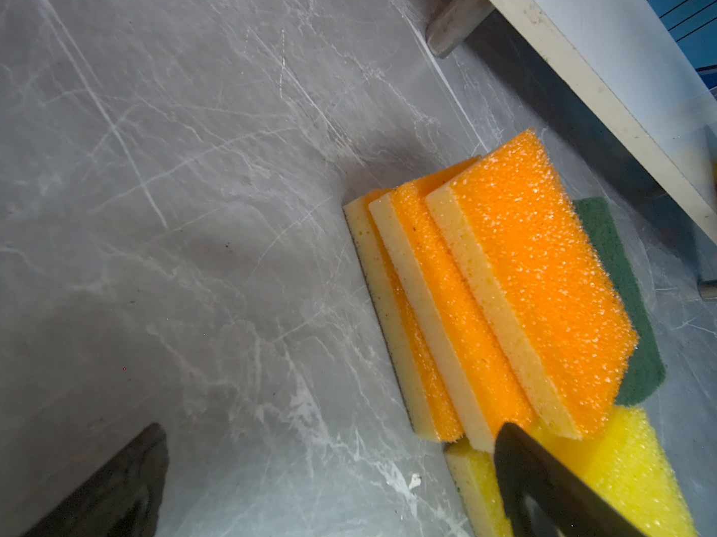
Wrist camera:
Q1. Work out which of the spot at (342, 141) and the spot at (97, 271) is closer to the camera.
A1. Pretty sure it's the spot at (97, 271).

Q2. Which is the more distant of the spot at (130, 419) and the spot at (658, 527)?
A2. It would be the spot at (658, 527).

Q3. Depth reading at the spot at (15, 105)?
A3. It's 10.8 cm away.

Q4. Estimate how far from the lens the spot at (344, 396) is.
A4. The depth is 16.0 cm.

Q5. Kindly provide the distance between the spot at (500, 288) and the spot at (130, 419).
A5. Looks like 14.4 cm.

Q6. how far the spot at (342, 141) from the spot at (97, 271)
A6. The distance is about 13.0 cm.

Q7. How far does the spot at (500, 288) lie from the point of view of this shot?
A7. Close to 14.3 cm.

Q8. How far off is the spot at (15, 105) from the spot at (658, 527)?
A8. It comes to 29.4 cm.

